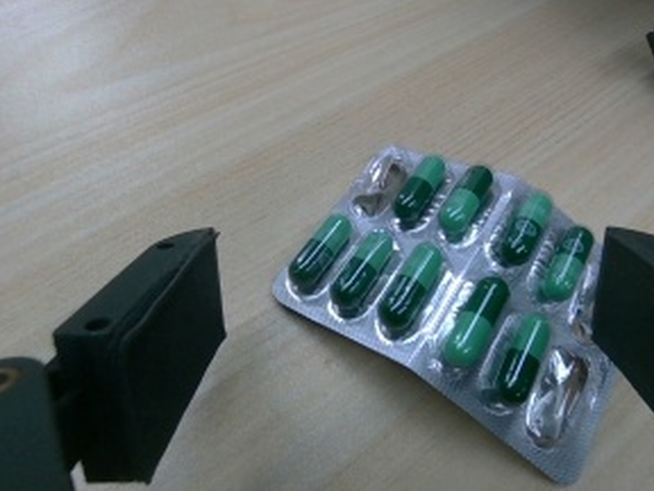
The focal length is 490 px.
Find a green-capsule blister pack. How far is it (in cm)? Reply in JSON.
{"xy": [446, 267], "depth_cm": 11.4}
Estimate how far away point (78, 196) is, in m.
0.13
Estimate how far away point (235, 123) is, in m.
0.15
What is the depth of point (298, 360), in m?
0.12
